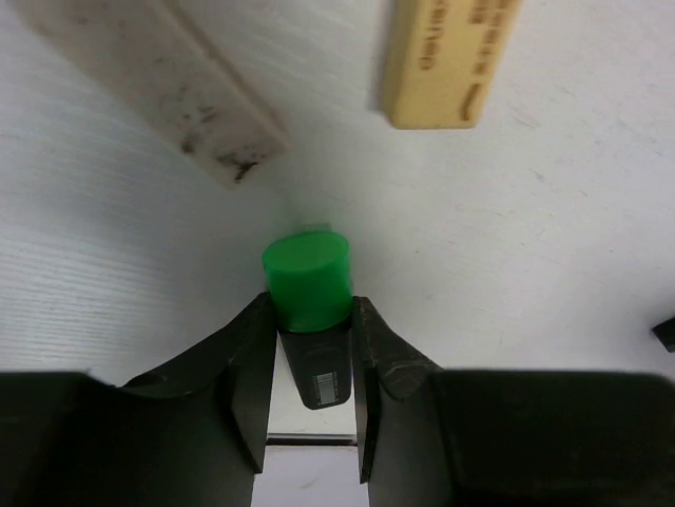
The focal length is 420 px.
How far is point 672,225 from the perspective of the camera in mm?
166

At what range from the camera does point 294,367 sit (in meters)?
0.156

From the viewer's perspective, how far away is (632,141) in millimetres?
129

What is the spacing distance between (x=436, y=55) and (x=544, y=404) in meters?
0.076

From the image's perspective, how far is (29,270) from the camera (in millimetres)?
121

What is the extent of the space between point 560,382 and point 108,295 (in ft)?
0.445

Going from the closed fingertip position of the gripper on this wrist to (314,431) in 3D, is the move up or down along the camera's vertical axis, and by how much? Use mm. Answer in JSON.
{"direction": "down", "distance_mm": 88}

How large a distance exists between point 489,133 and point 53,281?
0.449 ft

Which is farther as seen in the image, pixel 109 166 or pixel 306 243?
pixel 306 243

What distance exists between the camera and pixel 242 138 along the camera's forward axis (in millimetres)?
91

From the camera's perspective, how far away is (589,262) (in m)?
0.173

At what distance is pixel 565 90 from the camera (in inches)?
4.37

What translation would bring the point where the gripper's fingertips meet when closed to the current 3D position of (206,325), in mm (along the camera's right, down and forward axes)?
(-41, 9, 5)

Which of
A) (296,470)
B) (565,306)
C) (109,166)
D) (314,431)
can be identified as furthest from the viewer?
(296,470)

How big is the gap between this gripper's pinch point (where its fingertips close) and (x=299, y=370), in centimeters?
2.8

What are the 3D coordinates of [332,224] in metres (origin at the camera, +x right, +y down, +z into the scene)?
(0.001, -0.010, 0.130)

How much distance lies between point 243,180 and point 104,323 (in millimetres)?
84

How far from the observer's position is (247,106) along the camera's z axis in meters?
0.087

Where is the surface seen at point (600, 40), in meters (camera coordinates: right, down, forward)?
(0.068, -0.054, 0.103)

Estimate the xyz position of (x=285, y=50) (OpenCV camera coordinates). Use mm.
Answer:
(-10, -45, 90)

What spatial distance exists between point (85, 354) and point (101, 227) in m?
0.066

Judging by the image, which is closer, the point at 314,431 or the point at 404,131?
the point at 404,131

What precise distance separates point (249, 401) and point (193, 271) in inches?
2.26

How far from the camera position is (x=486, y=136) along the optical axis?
0.385 ft

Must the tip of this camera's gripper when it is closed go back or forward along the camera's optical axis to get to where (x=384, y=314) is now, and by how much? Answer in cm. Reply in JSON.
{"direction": "forward", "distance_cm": 2.3}

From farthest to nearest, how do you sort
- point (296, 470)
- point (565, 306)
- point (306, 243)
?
point (296, 470) > point (565, 306) > point (306, 243)

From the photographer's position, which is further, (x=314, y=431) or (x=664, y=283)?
(x=314, y=431)
